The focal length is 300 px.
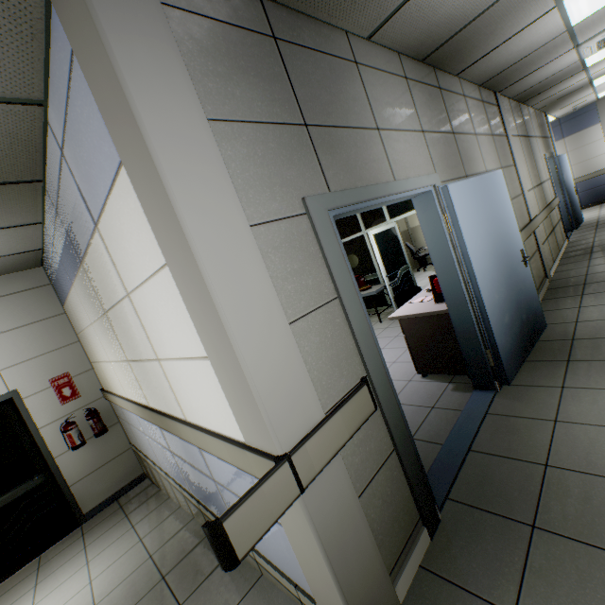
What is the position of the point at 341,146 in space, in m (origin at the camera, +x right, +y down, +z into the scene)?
(0.25, -1.00, 1.94)

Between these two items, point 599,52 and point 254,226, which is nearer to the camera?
point 254,226

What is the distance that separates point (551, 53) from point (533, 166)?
249cm

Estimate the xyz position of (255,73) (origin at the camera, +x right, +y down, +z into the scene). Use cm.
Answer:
(-24, -118, 155)

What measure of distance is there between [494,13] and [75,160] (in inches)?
142

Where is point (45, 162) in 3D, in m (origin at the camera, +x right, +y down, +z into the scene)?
(-1.98, -1.08, 2.33)

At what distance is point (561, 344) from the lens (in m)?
3.35

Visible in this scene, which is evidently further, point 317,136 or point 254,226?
point 317,136

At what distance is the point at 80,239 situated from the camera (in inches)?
97.5

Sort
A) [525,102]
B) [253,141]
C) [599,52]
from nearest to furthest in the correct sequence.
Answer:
[253,141], [599,52], [525,102]

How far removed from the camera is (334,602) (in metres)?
1.44

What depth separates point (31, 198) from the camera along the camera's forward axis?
274 cm

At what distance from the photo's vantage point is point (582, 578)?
1442 millimetres

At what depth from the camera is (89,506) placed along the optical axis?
15.4 ft

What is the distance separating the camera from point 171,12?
4.23ft

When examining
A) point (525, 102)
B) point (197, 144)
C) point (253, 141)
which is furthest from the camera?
point (525, 102)

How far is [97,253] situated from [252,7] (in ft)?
6.14

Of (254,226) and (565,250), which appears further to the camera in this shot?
(565,250)

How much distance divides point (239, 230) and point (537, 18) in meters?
4.08

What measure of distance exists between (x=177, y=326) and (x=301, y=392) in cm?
79

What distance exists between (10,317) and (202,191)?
16.7 feet

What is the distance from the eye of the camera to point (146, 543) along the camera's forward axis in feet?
10.8

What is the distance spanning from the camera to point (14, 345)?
444 centimetres
